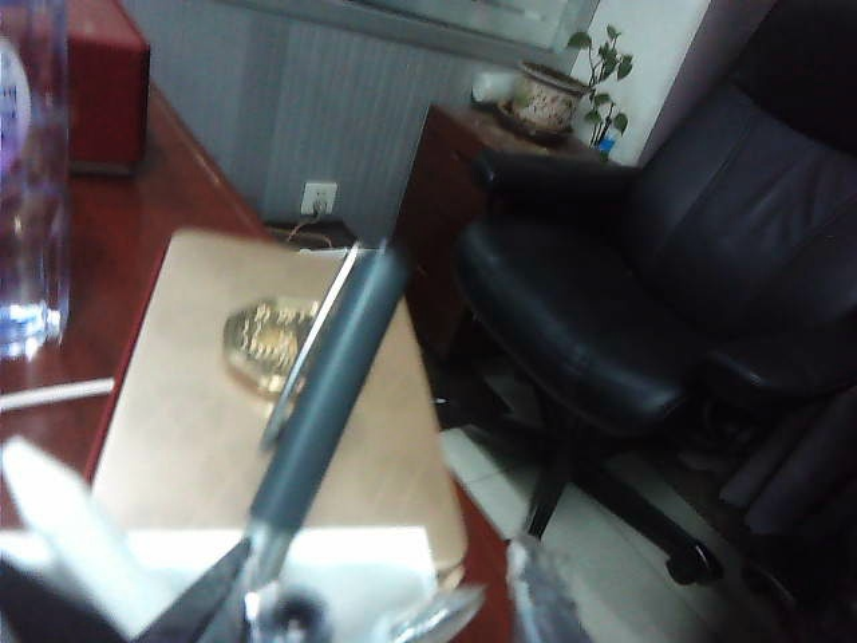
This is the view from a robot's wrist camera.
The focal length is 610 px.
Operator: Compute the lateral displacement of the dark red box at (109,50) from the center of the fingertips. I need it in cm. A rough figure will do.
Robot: 21 centimetres to the left.
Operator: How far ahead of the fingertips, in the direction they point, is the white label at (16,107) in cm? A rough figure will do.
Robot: Approximately 17 centimetres.
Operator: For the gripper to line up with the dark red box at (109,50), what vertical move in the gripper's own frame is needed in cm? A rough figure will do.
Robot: 4 centimetres up.
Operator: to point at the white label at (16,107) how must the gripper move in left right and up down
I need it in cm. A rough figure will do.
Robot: 15 centimetres to the left / 4 centimetres up.
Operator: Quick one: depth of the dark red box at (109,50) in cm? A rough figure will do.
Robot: Approximately 39 centimetres.
